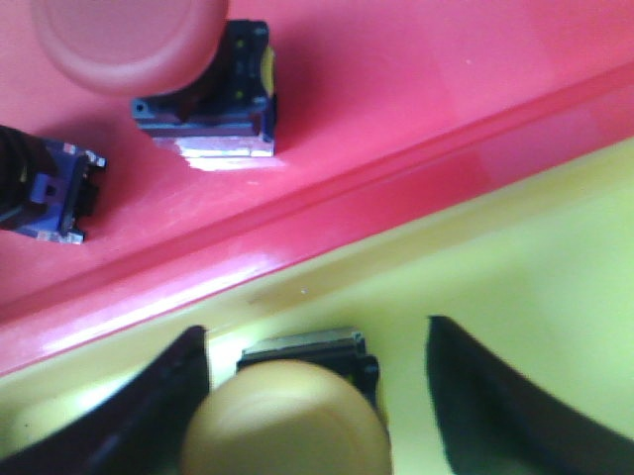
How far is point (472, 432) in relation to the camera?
0.298 ft

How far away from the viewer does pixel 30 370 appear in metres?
0.14

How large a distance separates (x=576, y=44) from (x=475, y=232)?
71 mm

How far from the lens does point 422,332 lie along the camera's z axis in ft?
0.53

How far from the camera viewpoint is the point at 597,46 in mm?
163

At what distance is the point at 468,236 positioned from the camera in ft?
0.52

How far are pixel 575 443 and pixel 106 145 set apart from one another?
0.16 m

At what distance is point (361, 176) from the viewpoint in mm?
152

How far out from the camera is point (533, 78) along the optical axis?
163 mm

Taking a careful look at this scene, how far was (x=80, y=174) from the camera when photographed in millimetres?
152

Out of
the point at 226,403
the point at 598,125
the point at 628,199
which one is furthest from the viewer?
the point at 628,199

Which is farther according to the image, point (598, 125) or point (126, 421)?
point (598, 125)

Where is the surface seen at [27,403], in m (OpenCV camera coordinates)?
(-0.095, 0.059, 0.163)

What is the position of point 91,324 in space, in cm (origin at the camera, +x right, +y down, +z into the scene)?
(-6.2, 2.7, 13.7)

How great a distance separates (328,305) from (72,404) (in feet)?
0.30

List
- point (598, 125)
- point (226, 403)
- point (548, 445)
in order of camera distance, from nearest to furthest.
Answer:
point (548, 445), point (226, 403), point (598, 125)

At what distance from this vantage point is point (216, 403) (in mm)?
89

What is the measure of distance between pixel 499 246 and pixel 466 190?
0.123 feet

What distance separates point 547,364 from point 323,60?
12.5 centimetres

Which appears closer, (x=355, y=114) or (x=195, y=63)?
(x=195, y=63)

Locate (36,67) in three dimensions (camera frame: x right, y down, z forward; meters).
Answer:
(-0.100, -0.057, 0.177)

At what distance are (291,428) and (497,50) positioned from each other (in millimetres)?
140
